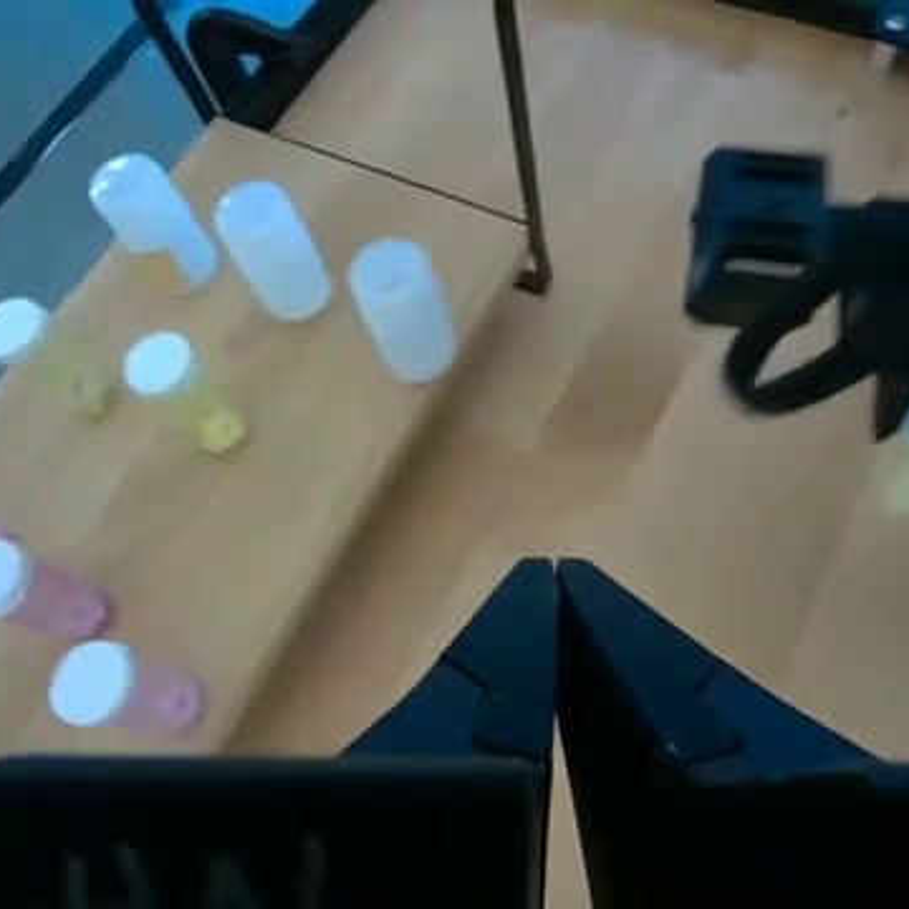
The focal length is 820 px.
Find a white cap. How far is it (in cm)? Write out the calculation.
Pixel: (94, 680)
Edge pixels: (92, 642), (92, 725)
Apparent size = 725 - 642 = 83 px
Actual size ≈ 2.6 cm
Distance from the camera = focal length · actual size / apparent size = 820 · 2.6 / 83 = 25.7 cm
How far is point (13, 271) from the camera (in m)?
1.629
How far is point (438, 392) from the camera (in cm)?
35.9
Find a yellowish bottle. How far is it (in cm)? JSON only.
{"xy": [165, 380], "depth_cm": 30.2}
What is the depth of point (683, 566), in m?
0.356
